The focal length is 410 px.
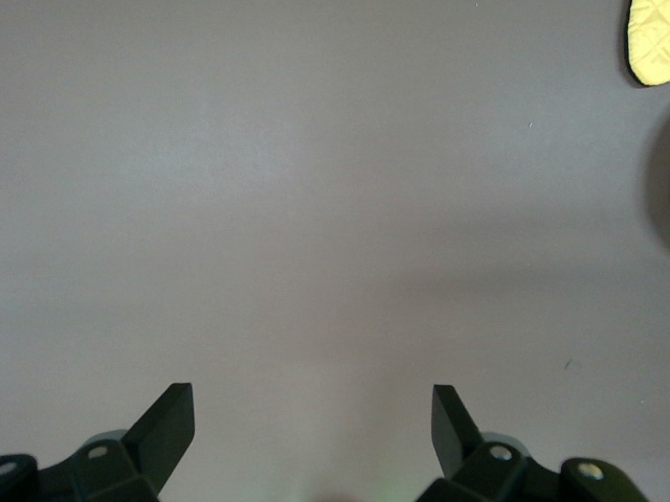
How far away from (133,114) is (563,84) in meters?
0.623

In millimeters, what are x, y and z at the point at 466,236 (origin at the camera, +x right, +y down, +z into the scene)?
(193, -28, 612)

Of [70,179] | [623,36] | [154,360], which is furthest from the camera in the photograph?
[154,360]

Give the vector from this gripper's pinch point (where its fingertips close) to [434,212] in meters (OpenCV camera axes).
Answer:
(0.155, -0.126, 0.442)

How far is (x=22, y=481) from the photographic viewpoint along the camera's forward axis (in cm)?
9.5

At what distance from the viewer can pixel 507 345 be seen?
0.641 m

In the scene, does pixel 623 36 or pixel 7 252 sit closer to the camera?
pixel 623 36

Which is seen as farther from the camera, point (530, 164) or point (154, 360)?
point (154, 360)

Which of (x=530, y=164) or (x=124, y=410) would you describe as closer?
(x=530, y=164)

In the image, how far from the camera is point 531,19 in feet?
1.822

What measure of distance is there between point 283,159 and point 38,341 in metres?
0.507

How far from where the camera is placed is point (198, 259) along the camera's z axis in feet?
2.069

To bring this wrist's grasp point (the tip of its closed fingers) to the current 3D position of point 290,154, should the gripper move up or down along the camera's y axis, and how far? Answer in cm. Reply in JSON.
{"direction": "up", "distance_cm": 21.1}

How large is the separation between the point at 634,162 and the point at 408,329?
41.2 cm

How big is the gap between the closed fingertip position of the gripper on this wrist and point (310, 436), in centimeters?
57.2

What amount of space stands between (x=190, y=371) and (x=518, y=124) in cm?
63.7

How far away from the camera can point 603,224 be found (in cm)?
60.3

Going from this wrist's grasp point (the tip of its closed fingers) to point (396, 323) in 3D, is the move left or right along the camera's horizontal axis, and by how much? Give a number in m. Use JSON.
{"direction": "right", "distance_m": 0.101}

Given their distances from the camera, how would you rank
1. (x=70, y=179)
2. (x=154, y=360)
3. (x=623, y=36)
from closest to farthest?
1. (x=623, y=36)
2. (x=70, y=179)
3. (x=154, y=360)

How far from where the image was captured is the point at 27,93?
0.594m

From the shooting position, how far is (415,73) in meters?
0.572

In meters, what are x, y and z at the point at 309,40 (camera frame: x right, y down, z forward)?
(-0.041, -0.303, 0.568)

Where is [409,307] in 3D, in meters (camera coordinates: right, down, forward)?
(0.112, 0.082, 0.635)

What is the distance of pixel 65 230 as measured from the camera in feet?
2.065

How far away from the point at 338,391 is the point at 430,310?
7.94 inches

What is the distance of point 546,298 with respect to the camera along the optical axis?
0.626 metres

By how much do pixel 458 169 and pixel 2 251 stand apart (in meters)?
0.719
